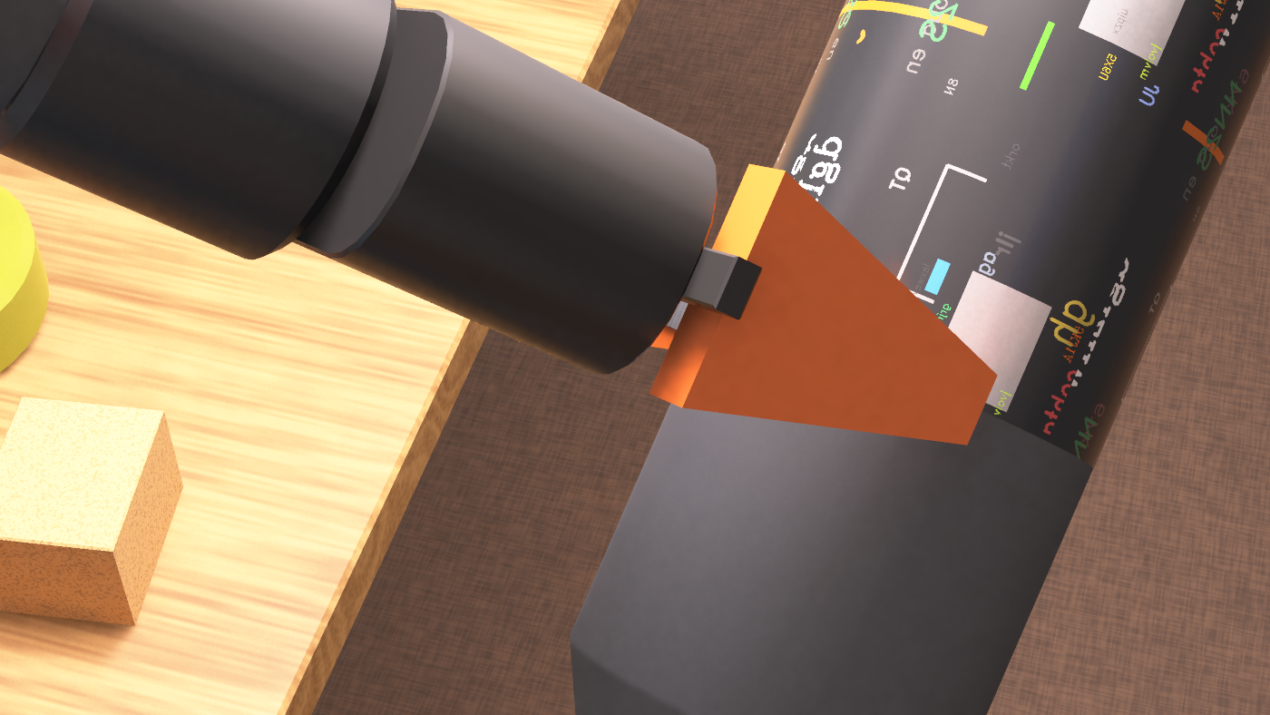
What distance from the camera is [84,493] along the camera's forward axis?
742mm

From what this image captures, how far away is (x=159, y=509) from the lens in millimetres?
773

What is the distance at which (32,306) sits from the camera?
83.9 cm

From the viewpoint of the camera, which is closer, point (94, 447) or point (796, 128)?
point (796, 128)

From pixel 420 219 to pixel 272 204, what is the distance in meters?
0.03

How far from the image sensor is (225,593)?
76.8cm

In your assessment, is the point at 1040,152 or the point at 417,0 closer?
the point at 1040,152

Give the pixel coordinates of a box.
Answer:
(83, 508)

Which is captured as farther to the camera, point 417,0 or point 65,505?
point 417,0

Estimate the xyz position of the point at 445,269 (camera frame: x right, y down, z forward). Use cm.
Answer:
(-3.2, -1.5, 36.7)

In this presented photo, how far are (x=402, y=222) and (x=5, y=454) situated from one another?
438 millimetres

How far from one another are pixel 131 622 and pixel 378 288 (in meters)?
0.18

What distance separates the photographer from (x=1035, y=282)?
42.4 cm

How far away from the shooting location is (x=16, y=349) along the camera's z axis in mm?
837

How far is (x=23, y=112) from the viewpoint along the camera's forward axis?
362 millimetres

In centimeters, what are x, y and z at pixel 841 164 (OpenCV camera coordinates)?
(4.2, -3.9, 43.7)

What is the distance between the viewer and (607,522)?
1.79 metres

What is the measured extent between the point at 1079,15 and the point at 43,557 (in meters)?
0.44
